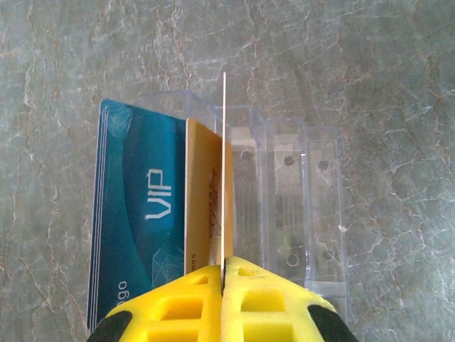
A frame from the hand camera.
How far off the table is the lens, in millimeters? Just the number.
205
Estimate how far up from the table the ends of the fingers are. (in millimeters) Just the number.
109
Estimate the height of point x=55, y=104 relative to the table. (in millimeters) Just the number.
0
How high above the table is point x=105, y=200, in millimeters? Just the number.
112
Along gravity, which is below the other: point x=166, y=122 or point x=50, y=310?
point x=50, y=310
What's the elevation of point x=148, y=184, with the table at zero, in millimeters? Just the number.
98
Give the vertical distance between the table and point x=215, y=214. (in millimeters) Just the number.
71
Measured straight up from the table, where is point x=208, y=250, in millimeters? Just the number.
77
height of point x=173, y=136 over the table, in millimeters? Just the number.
89
